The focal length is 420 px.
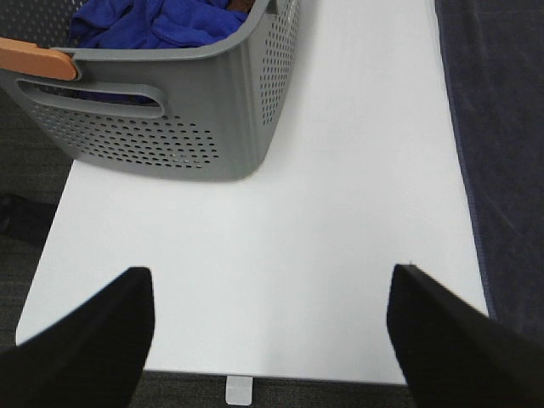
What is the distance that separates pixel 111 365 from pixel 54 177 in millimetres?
1503

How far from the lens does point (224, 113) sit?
0.336 meters

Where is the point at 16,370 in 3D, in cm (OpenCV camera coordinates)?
(-4.1, 3.0, 6.9)

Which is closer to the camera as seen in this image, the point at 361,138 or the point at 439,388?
the point at 439,388

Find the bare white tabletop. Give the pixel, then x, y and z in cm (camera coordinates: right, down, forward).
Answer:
(340, 170), at (7.5, -1.6, 44.7)

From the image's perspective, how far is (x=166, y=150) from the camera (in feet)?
1.281

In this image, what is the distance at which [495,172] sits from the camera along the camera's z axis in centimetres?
43.2

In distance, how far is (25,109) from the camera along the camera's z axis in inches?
15.17

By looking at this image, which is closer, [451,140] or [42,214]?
[451,140]

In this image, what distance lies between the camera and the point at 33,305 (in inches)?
15.56

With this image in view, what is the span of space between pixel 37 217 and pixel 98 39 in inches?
41.30

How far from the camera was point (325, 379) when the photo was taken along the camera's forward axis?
13.69 inches

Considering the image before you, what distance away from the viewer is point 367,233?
1.343 ft

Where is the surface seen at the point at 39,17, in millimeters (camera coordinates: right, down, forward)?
(-242, -176, 444)

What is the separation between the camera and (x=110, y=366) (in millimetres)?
91

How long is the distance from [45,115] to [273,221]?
231mm

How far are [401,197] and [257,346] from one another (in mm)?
202
